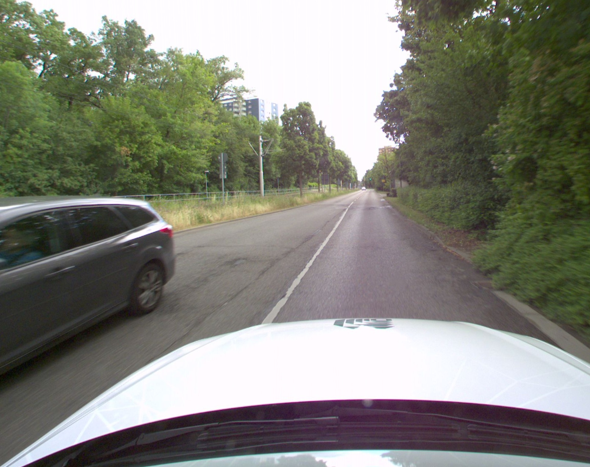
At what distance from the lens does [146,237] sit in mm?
5019

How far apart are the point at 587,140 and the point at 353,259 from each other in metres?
4.72

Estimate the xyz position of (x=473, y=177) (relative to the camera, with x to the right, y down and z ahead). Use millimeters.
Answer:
(5350, -1603, 9726)

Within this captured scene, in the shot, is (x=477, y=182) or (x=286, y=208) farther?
(x=286, y=208)

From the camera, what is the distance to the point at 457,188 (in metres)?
9.50

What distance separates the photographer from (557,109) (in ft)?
15.8

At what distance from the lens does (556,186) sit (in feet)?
15.4

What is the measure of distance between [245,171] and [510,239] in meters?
61.9

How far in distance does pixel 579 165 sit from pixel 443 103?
639 cm

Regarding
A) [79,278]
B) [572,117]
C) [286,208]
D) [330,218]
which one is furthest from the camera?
[286,208]

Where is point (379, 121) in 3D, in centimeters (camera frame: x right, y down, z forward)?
(723, -934, 2859)

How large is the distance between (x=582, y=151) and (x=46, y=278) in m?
6.54

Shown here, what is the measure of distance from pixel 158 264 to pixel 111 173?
3620 centimetres

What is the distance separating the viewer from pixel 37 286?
3.44m

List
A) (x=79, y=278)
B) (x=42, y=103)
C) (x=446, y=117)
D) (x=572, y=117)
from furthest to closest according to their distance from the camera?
(x=42, y=103) → (x=446, y=117) → (x=572, y=117) → (x=79, y=278)

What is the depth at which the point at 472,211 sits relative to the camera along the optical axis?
351 inches

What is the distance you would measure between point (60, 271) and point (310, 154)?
111ft

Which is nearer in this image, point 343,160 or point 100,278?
point 100,278

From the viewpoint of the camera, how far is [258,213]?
21.6 m

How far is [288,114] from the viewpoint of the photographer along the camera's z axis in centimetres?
3769

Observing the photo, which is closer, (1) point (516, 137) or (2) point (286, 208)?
(1) point (516, 137)

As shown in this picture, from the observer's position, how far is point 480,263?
607 cm

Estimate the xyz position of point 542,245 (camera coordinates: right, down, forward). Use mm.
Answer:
(3357, 193, 4359)
